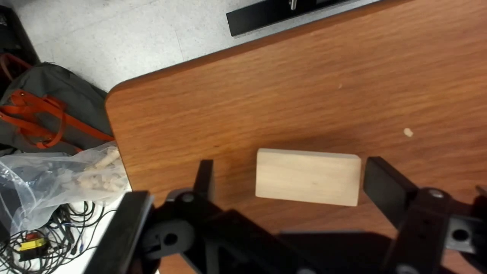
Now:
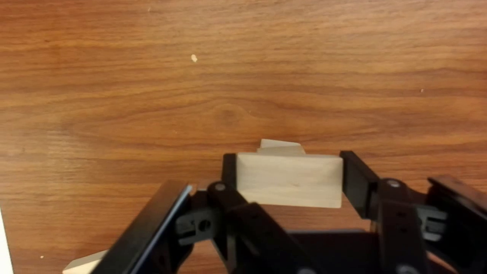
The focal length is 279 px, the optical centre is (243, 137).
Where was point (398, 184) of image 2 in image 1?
on the gripper
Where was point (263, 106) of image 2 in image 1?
out of view
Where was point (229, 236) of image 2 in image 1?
on the gripper
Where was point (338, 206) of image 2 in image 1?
moved
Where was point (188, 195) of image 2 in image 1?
on the gripper
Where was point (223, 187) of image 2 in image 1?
on the gripper
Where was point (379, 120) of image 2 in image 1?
out of view
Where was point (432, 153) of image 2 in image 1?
out of view
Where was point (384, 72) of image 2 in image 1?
out of view
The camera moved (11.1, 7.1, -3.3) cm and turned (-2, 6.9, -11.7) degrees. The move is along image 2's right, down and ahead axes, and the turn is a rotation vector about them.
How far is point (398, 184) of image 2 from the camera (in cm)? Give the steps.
Same point in image 1: it moves with the camera, so can't triangulate
Estimated depth ~ 12.3 cm
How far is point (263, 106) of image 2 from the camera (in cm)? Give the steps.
Same point in image 1: out of view, so can't triangulate
Estimated depth ~ 21.6 cm
